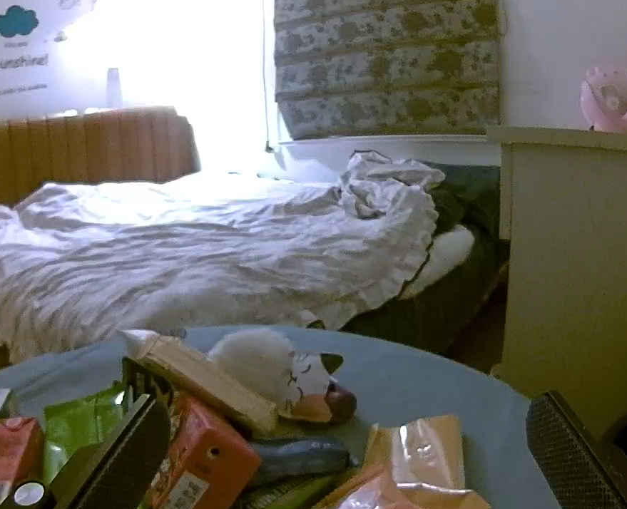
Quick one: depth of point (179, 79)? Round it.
That's 2.77m.
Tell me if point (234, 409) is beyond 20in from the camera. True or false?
False.
